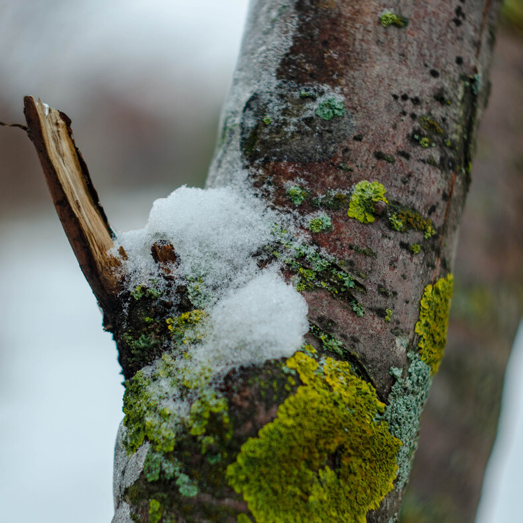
Query: Tell me how far into the scene the wood splinter at (75, 200) sits, measured from the camera. (in mm) Format: JSON
Result: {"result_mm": 188}
Query: How far does the wood splinter at (75, 200) sit from the spot at pixel (345, 380) (mm)? Format: JSON
Result: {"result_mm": 107}
Query: The gray-green lichen at (406, 412): less than 300 millimeters from camera? Format: JSON
Result: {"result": true}
Query: The yellow lichen at (434, 321) or the spot at pixel (345, 380): which one is nearer the camera? Format: JSON
Result: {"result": "spot at pixel (345, 380)"}
Query: Say which is nearer to the lens: the spot at pixel (275, 42) or the spot at pixel (110, 305). Format: JSON
Result: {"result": "spot at pixel (110, 305)"}
Query: What is the depth value of the spot at pixel (331, 70) (mm)? Format: JSON
Result: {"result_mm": 205}
Query: Checking: how far is the spot at pixel (275, 42) from the gray-green lichen at (406, 412) (mm)? Format: JSON
Result: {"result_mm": 147}
